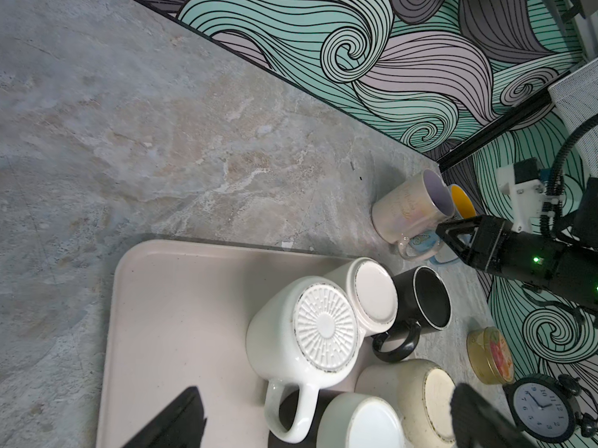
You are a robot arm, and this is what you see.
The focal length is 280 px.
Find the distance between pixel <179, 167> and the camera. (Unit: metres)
The distance from the camera to pixel <179, 167> comes out to 0.338m.

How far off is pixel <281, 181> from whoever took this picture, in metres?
Pixel <281, 181> lies at roughly 0.418m from the camera.

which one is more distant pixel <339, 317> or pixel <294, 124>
Seen from the camera, of pixel <339, 317> and pixel <294, 124> the further one is pixel <294, 124>.

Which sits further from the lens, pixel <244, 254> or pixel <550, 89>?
Of pixel <550, 89> and pixel <244, 254>, the one with the larger depth is pixel <550, 89>.

